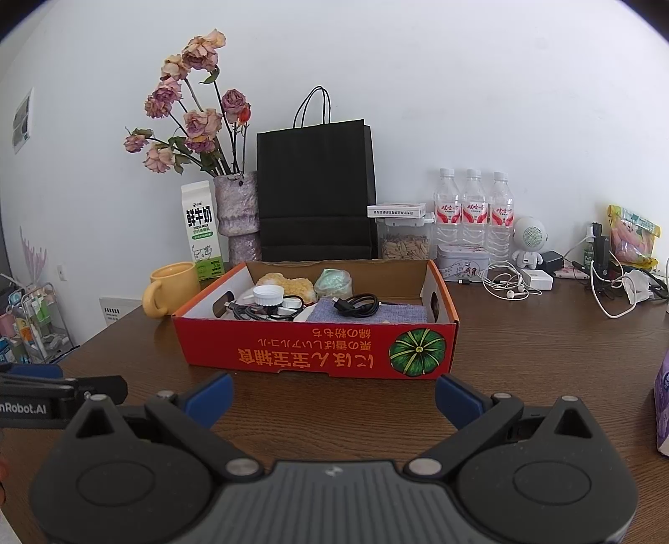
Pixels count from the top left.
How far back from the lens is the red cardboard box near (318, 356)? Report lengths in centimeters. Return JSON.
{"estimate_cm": 32.9}
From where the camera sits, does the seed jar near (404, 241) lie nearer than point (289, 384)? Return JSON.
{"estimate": false}
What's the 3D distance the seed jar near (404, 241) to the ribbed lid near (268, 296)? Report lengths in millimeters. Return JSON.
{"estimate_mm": 339}
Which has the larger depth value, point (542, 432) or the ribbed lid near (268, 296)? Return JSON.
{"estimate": "ribbed lid near (268, 296)"}
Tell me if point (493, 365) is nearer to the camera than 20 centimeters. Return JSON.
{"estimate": false}
